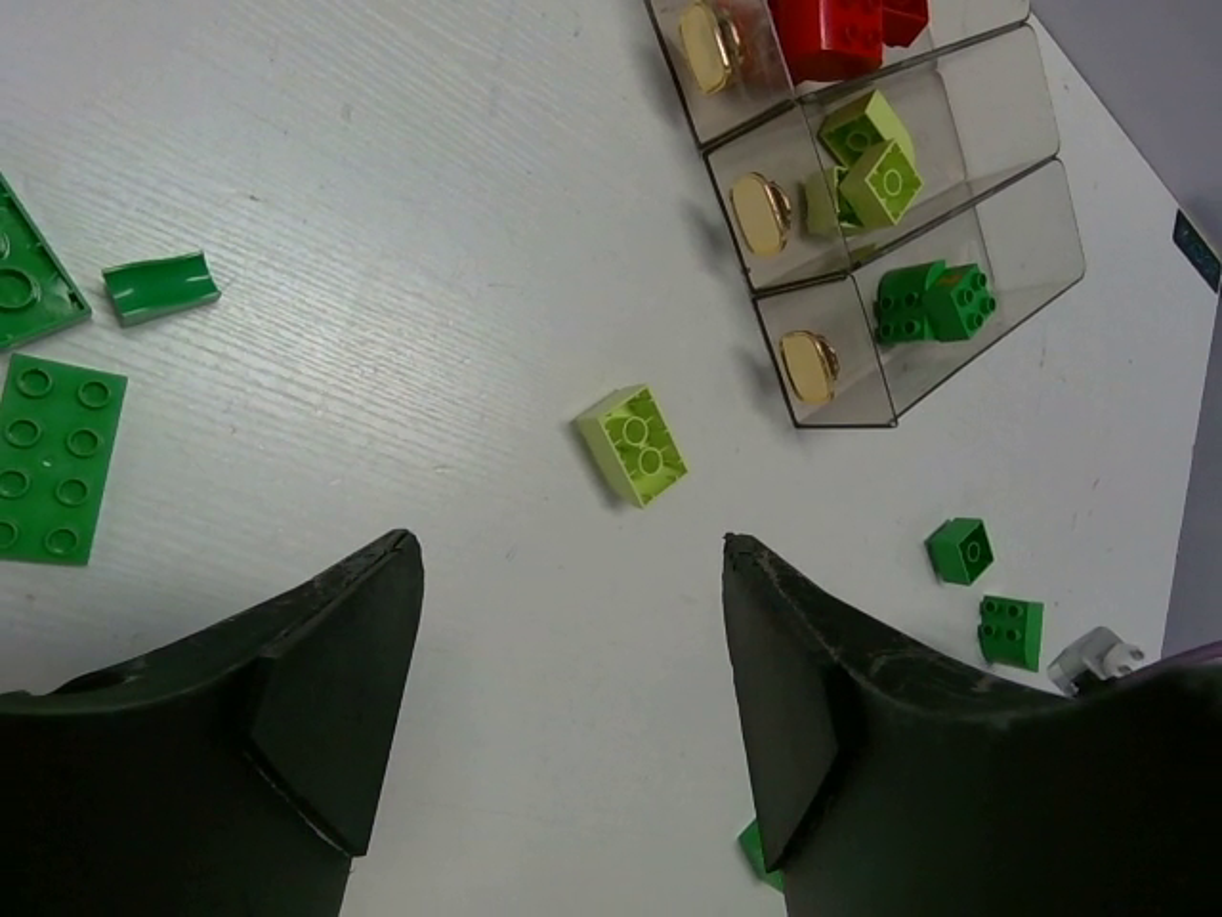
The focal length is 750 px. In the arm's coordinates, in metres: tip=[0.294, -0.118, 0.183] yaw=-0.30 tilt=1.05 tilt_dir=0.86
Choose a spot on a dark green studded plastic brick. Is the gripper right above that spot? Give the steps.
Dark green studded plastic brick: at (62, 409)
Going straight down, the gripper lands at: (336, 521)
Offset right in the picture: about -0.089 m
Offset up in the picture: about 0.038 m
Picture right, in the arm's axes = (cos(yaw), sin(yaw)) = (cos(-0.30), sin(-0.30)) = (0.955, -0.296)
Picture up, in the arm's axes = (-sin(yaw), cos(yaw)) = (0.296, 0.955)
Move = offset right * picture right + offset up * picture up = -0.089 * (0.955, -0.296) + 0.038 * (0.296, 0.955) = (-0.074, 0.063) m
Goal = tip + move = (0.294, -0.118) + (-0.074, 0.063) = (0.220, -0.055) m
Length of the move = sqrt((-0.074)^2 + 0.063^2) = 0.097 m
Lined up (within 0.02 m)? 0.097 >= 0.02, so no
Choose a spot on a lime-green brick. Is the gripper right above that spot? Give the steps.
Lime-green brick: at (625, 430)
Going straight down, the gripper lands at: (336, 521)
Offset right in the picture: about 0.119 m
Offset up in the picture: about 0.039 m
Picture right, in the arm's axes = (cos(yaw), sin(yaw)) = (cos(-0.30), sin(-0.30)) = (0.955, -0.296)
Picture up, in the arm's axes = (-sin(yaw), cos(yaw)) = (0.296, 0.955)
Move = offset right * picture right + offset up * picture up = 0.119 * (0.955, -0.296) + 0.039 * (0.296, 0.955) = (0.125, 0.002) m
Goal = tip + move = (0.294, -0.118) + (0.125, 0.002) = (0.419, -0.116) m
Length of the move = sqrt(0.125^2 + 0.002^2) = 0.125 m
Lined up (within 0.02 m)? 0.125 >= 0.02, so no
